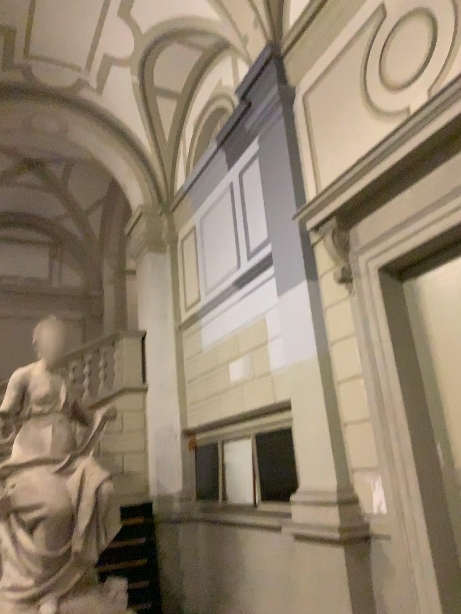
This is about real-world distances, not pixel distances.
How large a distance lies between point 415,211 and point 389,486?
2.09 m

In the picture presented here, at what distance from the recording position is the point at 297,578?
457 cm

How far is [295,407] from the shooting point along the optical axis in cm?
479

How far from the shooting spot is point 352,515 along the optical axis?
164 inches

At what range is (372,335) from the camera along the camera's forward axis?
417 centimetres

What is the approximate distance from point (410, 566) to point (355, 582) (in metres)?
0.56

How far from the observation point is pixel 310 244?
495 cm

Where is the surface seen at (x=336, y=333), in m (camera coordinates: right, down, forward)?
(0.95, 0.29, 4.58)

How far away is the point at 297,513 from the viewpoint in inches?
177

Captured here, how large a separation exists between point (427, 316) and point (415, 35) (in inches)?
85.8

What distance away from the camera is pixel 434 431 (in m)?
3.84

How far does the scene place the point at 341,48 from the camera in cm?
490

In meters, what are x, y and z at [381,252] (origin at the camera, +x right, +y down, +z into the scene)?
(1.23, -0.39, 4.16)

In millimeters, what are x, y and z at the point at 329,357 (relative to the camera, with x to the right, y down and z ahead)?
(896, 513, 4621)

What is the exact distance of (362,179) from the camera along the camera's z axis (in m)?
4.10

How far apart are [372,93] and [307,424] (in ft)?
9.65
